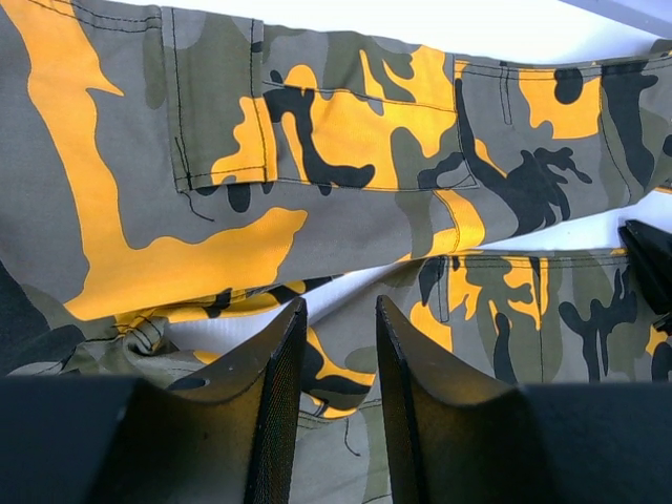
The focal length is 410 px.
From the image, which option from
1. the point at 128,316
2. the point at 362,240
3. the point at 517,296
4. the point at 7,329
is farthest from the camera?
the point at 517,296

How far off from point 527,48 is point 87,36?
34.5cm

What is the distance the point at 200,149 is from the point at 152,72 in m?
0.06

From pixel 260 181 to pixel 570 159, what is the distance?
0.943 feet

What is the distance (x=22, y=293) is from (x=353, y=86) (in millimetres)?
235

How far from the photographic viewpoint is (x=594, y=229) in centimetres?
39.0

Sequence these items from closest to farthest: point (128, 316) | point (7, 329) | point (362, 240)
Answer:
point (7, 329) < point (128, 316) < point (362, 240)

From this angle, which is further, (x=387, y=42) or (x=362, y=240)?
(x=387, y=42)

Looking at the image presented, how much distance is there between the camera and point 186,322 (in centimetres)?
25.3

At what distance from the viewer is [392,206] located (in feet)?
0.91

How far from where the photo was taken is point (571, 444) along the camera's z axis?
0.03 meters

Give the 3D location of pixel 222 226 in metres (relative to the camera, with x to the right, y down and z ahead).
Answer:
(-0.069, -0.016, 0.237)

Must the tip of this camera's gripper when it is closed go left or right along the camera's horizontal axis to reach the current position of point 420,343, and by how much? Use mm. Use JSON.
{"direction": "right", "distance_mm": 20}

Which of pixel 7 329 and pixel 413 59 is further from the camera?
pixel 413 59

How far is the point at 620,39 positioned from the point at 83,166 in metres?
0.49

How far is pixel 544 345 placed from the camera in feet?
1.18

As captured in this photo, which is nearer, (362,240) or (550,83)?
(362,240)

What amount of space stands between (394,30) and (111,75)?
0.20 meters

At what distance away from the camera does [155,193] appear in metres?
0.23

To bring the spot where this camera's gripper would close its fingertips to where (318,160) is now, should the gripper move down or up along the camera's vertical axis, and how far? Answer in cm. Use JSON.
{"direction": "up", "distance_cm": 8.1}

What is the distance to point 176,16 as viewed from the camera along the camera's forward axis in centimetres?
25.5

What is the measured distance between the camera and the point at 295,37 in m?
0.28

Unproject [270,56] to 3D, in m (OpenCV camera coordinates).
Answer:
(-0.048, -0.133, 0.276)

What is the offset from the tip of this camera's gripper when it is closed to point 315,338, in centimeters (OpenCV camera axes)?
(-1.6, 3.9, 12.9)

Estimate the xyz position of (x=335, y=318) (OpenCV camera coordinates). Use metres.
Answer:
(-0.004, 0.045, 0.286)

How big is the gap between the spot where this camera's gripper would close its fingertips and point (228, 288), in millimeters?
92

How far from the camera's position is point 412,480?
0.07 meters
